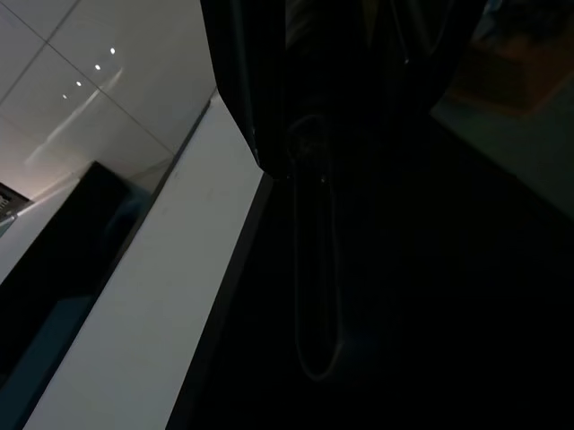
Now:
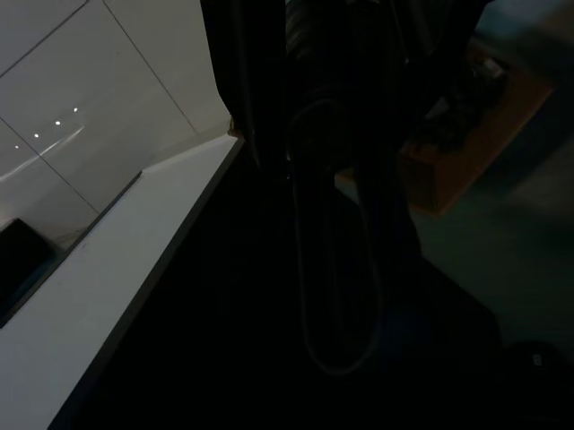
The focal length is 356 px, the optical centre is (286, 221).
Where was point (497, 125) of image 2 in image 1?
out of view
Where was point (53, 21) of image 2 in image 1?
out of view
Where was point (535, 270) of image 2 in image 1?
out of view
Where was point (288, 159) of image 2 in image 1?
on the gripper
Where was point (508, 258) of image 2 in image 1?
out of view
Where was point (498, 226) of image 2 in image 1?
out of view
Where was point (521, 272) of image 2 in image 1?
out of view
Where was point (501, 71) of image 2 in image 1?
out of view
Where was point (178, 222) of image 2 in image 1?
hidden
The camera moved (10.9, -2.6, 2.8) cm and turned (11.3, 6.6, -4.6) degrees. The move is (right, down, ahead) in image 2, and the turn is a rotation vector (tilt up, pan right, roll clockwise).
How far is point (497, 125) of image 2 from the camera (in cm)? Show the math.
Match in image 1: out of view, so can't triangulate
Estimated depth ≈ 56.5 cm
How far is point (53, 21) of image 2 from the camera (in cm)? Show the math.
Match in image 1: out of view, so can't triangulate
Estimated depth ≈ 72.1 cm
